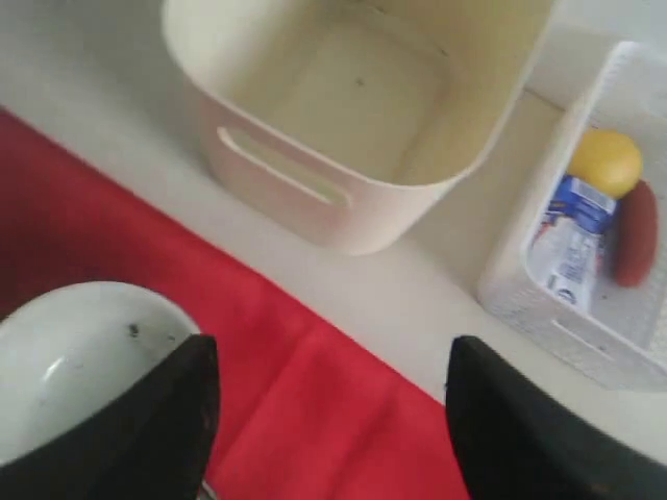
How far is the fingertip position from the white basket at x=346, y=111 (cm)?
32.5

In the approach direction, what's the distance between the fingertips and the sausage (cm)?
25.1

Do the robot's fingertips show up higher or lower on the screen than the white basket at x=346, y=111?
lower

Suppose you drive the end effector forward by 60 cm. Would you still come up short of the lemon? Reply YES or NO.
NO

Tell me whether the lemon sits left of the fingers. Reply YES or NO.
NO

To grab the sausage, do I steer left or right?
right

